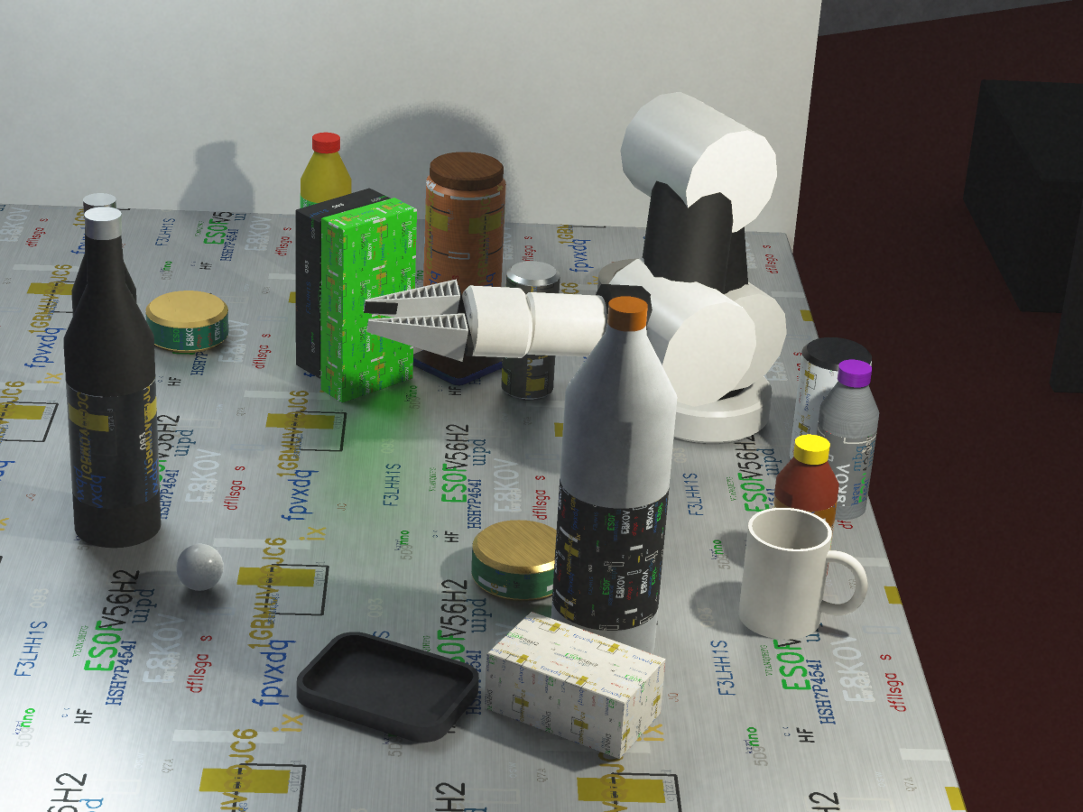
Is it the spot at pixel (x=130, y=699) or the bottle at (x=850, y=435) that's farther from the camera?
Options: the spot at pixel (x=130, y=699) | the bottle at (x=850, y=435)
the bottle at (x=850, y=435)
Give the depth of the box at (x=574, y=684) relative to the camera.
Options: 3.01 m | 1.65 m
1.65 m
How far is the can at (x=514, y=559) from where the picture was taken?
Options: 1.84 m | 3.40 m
1.84 m
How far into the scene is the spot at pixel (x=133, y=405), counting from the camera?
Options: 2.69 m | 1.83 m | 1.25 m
1.83 m
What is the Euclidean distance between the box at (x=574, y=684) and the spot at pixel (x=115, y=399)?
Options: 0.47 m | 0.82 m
0.47 m
